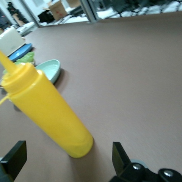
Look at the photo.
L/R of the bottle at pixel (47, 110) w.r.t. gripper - Left.
